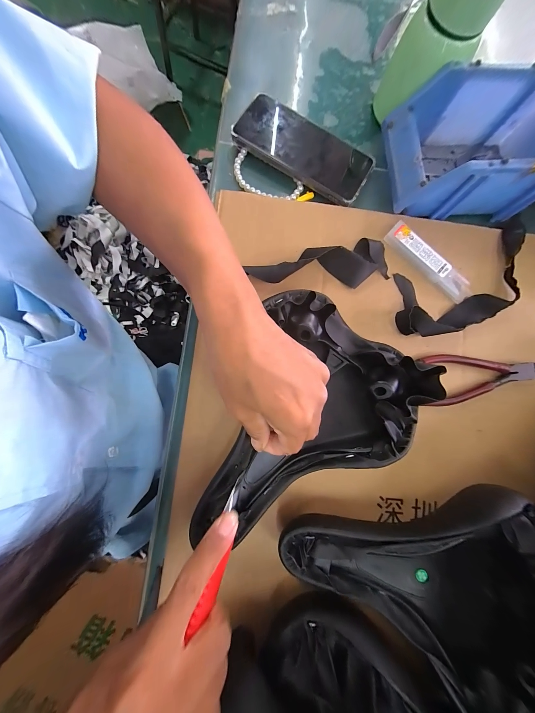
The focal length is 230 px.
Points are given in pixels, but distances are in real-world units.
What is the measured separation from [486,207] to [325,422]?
0.332 m

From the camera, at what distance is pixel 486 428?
25.8cm

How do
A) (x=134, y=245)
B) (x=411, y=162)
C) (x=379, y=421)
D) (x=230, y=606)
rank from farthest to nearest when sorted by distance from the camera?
1. (x=134, y=245)
2. (x=411, y=162)
3. (x=230, y=606)
4. (x=379, y=421)

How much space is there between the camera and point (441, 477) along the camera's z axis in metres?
0.252

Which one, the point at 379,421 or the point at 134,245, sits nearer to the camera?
the point at 379,421

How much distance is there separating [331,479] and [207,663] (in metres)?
0.164

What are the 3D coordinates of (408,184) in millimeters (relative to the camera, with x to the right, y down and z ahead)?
(154, -188, 257)

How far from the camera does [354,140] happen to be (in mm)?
301

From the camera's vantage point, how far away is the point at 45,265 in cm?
17.9

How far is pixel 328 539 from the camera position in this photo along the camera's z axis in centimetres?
20.5

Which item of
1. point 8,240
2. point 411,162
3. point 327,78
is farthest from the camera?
point 327,78

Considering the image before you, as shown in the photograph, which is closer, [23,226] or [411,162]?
[23,226]

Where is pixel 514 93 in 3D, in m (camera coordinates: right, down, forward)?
(0.271, -0.289, 0.257)

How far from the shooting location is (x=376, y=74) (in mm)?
317

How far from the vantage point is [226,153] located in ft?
0.942

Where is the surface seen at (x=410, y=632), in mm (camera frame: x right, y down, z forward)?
(115, 221, 187)

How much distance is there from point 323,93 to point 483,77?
0.573ft

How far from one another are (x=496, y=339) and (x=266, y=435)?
288 millimetres

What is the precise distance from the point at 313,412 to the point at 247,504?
0.123 meters

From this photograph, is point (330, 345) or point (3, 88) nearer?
point (3, 88)

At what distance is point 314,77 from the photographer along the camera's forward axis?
1.019 ft

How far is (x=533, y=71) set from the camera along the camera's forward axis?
0.240 meters

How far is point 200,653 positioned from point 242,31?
608 mm
